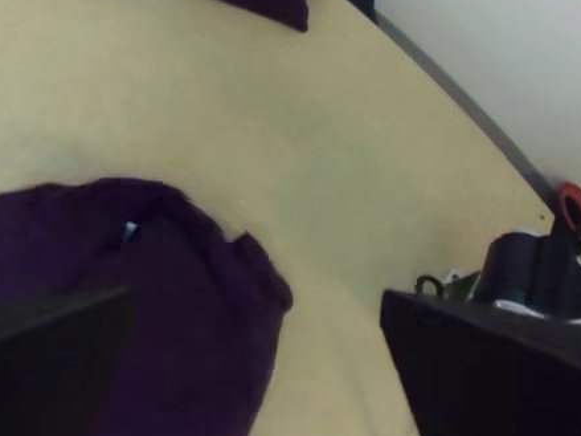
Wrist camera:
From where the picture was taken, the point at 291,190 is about 15.0 in away.
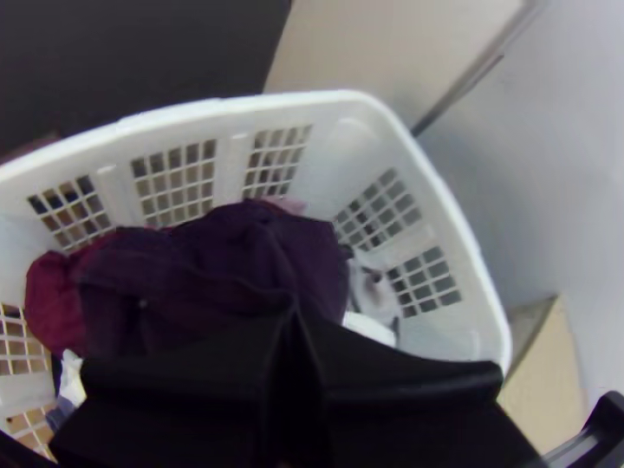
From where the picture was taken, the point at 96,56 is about 21.3 in away.
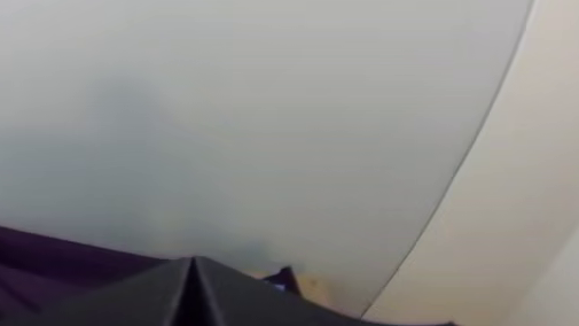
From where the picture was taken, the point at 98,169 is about 22.0 in away.
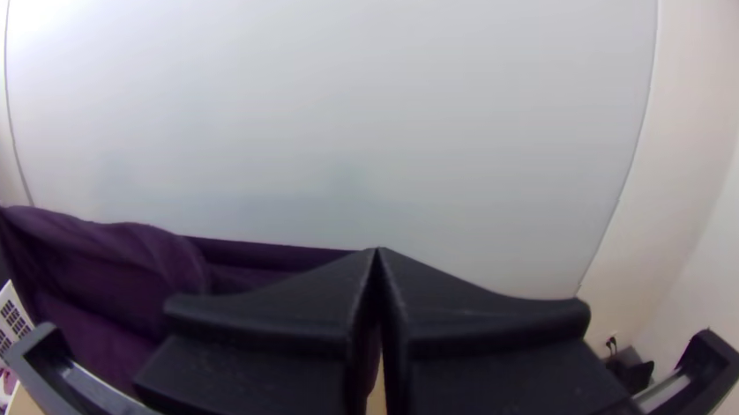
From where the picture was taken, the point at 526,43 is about 11.5 in away.
